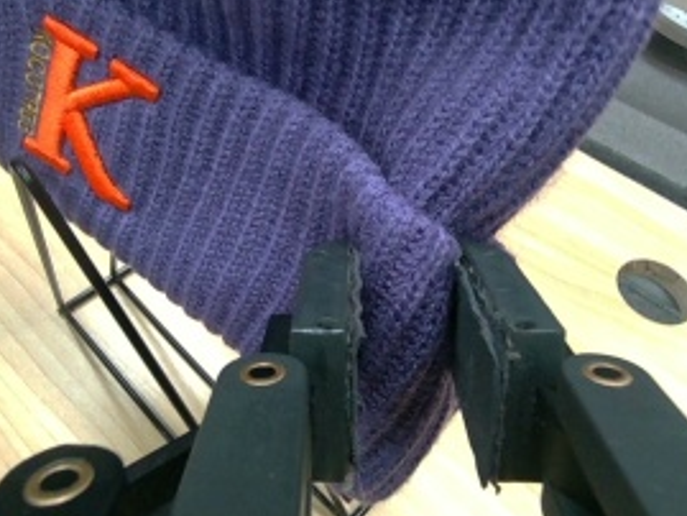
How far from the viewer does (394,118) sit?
99mm

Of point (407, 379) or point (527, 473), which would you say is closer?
point (527, 473)

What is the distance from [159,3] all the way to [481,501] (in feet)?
0.798

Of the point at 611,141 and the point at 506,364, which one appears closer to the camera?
the point at 506,364

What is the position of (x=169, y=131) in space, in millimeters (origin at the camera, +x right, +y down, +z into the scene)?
(-43, -32, 140)

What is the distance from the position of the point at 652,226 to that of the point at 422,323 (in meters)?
0.347

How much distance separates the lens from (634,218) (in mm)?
377

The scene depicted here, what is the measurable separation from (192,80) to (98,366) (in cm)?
20.4

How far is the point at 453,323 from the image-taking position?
9.1cm

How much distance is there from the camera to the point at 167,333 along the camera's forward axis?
304mm

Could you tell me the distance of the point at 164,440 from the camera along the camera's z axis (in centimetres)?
27.1

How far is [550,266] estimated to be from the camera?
34.8 cm

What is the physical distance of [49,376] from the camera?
0.942 ft

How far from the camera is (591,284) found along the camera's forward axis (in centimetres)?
34.1

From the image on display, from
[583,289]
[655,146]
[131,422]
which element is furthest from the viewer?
[655,146]

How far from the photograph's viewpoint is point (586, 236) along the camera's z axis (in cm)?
36.4

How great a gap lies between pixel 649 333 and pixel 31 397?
33.9 cm

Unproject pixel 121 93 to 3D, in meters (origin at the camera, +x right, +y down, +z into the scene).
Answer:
(-0.058, -0.043, 0.146)

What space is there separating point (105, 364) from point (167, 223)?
0.601 ft

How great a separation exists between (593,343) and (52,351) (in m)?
0.298

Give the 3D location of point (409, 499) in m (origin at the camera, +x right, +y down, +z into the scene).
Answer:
(0.031, 0.113, 0.260)

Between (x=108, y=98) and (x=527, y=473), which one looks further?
(x=108, y=98)

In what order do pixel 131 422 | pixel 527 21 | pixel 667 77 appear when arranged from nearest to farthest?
1. pixel 527 21
2. pixel 131 422
3. pixel 667 77
